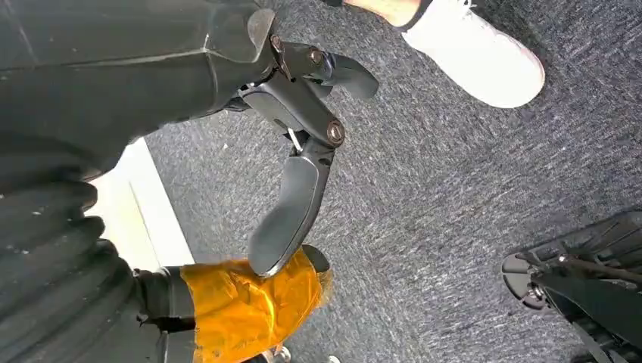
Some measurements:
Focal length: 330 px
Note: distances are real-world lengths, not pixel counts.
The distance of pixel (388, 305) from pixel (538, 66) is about 52.5 cm.
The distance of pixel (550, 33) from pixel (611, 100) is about 12.7 cm.
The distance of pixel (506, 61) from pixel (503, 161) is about 15.7 cm.
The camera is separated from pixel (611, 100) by 43.2 cm.
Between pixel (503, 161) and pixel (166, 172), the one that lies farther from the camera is pixel (166, 172).
